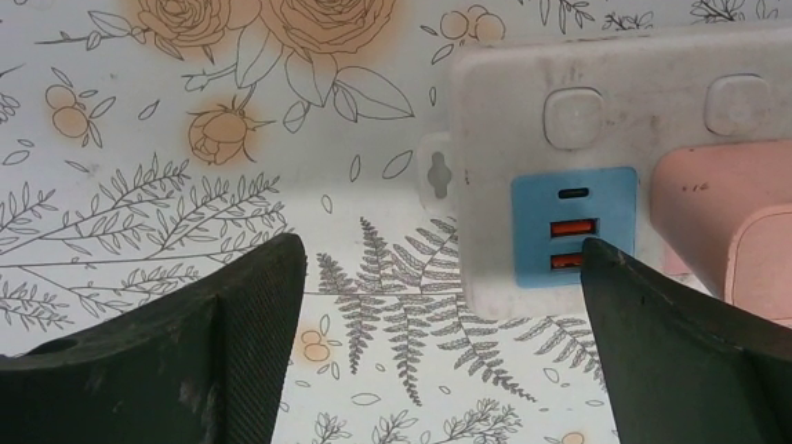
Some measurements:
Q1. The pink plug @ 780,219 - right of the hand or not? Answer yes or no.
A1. Yes

